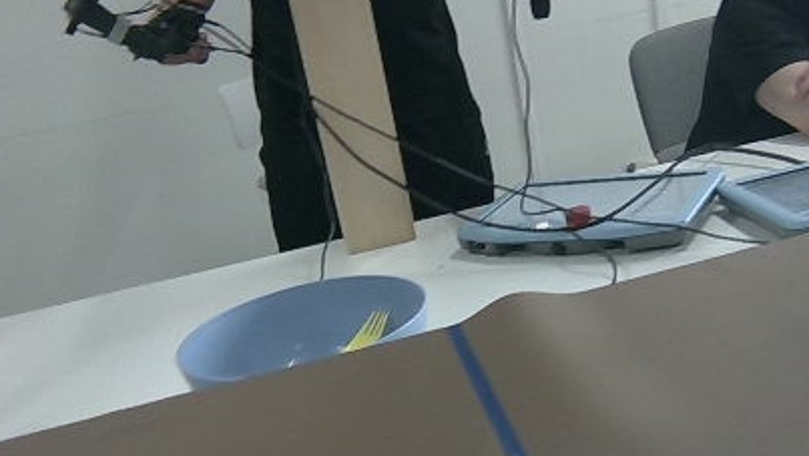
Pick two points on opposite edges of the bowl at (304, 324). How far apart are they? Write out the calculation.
Real size ≈ 19.6 cm
Edges: (178, 357), (424, 291)
Size in the image = √((424 − 178)² + (357 − 291)²) = 255 px
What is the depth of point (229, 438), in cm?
55.4
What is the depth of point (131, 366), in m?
0.980
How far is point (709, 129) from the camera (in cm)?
157.1
